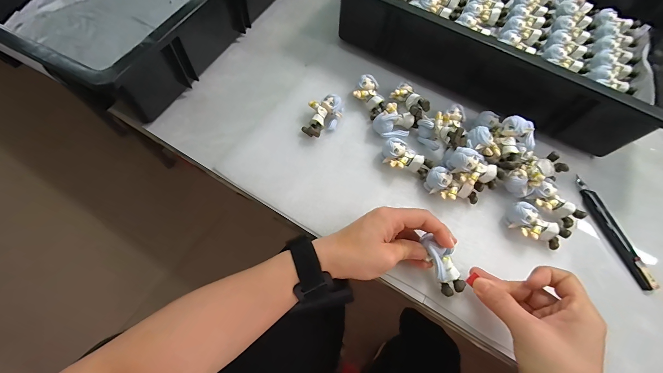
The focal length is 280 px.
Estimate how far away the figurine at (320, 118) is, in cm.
36.0
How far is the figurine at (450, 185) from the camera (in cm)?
32.6
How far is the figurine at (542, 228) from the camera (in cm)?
31.0
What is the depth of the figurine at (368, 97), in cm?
38.0
